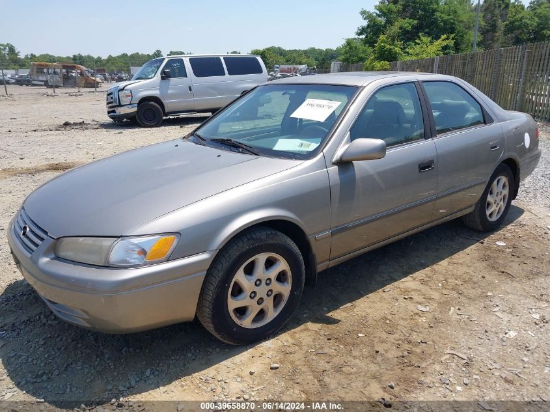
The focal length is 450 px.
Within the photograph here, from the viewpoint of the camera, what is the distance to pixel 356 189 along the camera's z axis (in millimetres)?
3225

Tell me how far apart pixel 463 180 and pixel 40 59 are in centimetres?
8842

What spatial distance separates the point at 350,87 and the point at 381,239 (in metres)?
1.23

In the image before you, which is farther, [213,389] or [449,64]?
[449,64]

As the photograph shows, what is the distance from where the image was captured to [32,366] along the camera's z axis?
2674 millimetres

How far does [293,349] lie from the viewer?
2857mm

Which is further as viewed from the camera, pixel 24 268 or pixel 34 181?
pixel 34 181

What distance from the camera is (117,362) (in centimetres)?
272

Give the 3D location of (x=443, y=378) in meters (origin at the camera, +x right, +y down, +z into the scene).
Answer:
(0.97, 1.00, 2.59)

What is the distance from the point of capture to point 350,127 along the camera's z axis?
10.7 feet

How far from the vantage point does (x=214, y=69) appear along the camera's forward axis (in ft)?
46.1

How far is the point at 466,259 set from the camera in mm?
4172

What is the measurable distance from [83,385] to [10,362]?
1.87ft

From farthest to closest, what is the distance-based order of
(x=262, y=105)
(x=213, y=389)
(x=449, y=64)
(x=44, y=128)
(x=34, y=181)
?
(x=449, y=64) > (x=44, y=128) > (x=34, y=181) > (x=262, y=105) > (x=213, y=389)

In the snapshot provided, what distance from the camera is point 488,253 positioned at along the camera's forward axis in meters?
4.28

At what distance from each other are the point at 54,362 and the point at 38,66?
4587 centimetres

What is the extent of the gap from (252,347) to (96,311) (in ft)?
3.30

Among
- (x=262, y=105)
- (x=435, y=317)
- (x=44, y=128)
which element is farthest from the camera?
(x=44, y=128)

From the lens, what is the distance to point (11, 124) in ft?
46.3

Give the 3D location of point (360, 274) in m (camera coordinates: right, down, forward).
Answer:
(0.74, 0.59, 3.90)

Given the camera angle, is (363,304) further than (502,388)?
Yes

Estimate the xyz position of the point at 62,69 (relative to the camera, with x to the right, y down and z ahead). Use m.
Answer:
(-18.20, -11.63, 38.44)

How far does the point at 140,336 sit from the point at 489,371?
7.18ft
